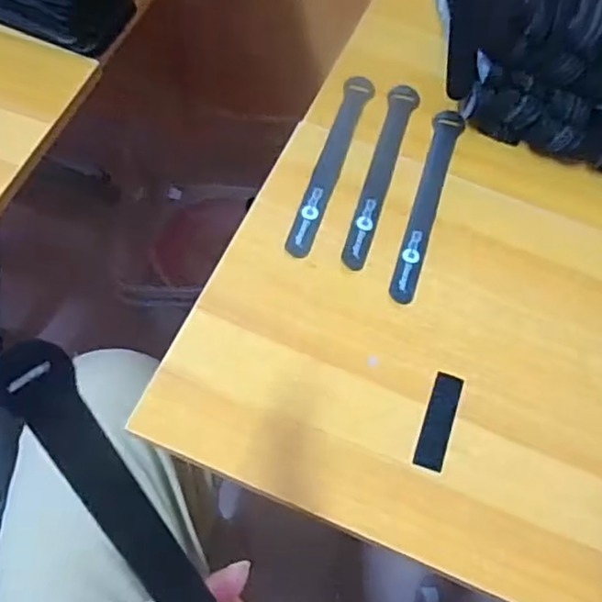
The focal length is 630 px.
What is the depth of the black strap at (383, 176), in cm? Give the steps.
Opposite edges: (408, 86), (347, 266)
Real size ≈ 15.8 cm
Apparent size = √((408 − 347)² + (266 − 86)²) = 190 px
Distance = focal length × real size ÷ apparent size = 630 × 15.8 ÷ 190 = 52.4 cm
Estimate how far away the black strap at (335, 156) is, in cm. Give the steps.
Opposite edges: (363, 77), (296, 257)
Real size ≈ 16.1 cm
Apparent size = √((363 − 296)² + (257 − 77)²) = 192 px
Distance = focal length × real size ÷ apparent size = 630 × 16.1 ÷ 192 = 52.8 cm
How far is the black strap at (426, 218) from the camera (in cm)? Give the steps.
Opposite edges: (452, 111), (395, 302)
Real size ≈ 16.4 cm
Apparent size = √((452 − 395)² + (302 − 111)²) = 199 px
Distance = focal length × real size ÷ apparent size = 630 × 16.4 ÷ 199 = 51.9 cm
